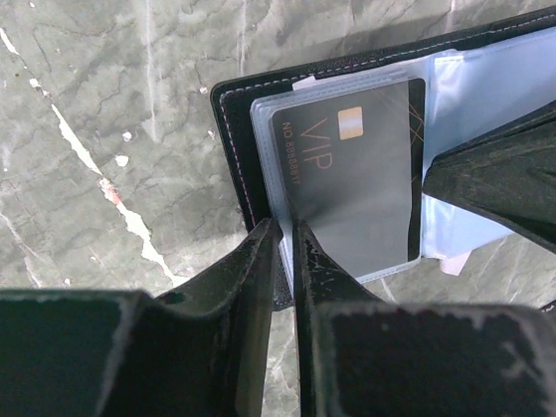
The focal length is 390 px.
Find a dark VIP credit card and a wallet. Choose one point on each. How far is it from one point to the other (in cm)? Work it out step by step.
Dark VIP credit card: pixel (350, 148), depth ~ 14.1 cm
Wallet: pixel (489, 74), depth ~ 14.4 cm
Offset in the image plane ~ 6.0 cm
Depth offset = 14.4 - 14.1 = 0.3 cm
Total distance = sqrt(offset in the image plane**2 + depth offset**2) = sqrt(6.0**2 + 0.3**2) = 6.0 cm
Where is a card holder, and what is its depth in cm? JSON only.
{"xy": [233, 98], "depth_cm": 12.5}
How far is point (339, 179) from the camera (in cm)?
14.6
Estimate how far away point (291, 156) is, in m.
0.137
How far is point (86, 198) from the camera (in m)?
0.131
